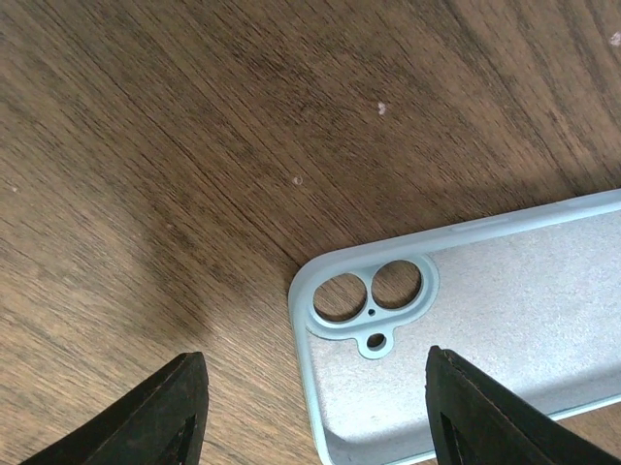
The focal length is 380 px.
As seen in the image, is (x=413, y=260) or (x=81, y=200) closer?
(x=81, y=200)

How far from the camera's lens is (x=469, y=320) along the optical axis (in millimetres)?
125

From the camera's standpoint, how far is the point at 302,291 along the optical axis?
10.5 cm

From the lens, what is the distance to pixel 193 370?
87mm

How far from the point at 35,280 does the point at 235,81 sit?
2.79 inches

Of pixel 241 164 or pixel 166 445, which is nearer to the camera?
pixel 166 445

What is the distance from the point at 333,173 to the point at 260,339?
5.3 centimetres

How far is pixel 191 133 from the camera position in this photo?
0.09 meters

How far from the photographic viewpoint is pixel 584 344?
5.47 inches

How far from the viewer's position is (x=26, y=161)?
8.8 centimetres

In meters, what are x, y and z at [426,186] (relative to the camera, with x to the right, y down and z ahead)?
(0.032, -0.014, 0.109)

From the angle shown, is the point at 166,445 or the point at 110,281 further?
the point at 110,281

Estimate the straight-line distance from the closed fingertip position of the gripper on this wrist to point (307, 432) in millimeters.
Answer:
43

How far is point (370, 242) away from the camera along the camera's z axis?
4.35 inches

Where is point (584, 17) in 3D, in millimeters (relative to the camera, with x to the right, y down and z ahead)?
(75, -61, 105)

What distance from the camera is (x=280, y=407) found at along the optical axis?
120 millimetres

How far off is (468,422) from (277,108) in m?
0.08

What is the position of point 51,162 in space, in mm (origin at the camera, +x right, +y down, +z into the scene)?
(-62, -17, 89)

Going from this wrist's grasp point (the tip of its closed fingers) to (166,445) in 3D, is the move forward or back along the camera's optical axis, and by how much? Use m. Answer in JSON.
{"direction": "back", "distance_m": 0.021}

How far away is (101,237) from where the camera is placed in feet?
0.31

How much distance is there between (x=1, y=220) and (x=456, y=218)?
12.0 cm

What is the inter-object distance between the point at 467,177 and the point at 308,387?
8.0cm

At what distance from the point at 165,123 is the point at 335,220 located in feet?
0.16

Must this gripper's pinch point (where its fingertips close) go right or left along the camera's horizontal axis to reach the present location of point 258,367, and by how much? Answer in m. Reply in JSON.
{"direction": "left", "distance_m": 0.017}

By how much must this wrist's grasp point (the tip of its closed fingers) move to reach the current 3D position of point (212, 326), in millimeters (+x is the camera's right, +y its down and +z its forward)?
(-29, -9, 13)
